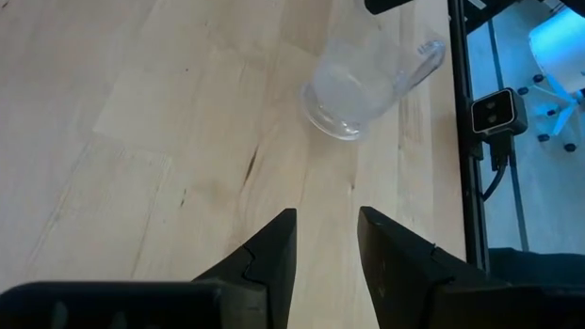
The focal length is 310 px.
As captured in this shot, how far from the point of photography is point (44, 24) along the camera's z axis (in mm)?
189

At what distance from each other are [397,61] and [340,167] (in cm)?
16.6

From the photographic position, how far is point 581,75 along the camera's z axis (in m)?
2.99

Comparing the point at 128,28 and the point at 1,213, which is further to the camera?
the point at 128,28

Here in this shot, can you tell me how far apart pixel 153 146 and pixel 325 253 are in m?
0.14

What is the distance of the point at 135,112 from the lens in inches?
7.80

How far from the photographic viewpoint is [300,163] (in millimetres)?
245

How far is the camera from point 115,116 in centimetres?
19.2

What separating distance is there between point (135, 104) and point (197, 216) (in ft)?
0.27

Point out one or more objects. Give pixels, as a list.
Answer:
- glass [371,78]

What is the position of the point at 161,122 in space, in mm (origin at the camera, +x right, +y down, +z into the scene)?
(-87, -28, 204)

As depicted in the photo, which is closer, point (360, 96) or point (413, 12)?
point (360, 96)

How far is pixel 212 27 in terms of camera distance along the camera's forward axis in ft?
0.80

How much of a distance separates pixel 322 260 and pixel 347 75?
17.8 centimetres

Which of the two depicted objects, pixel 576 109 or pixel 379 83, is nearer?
pixel 379 83

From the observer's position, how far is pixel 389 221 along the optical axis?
8.7 centimetres

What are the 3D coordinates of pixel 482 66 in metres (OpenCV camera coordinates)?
(1.693, -0.876, 2.659)

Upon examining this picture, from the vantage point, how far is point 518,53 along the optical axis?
10.335ft
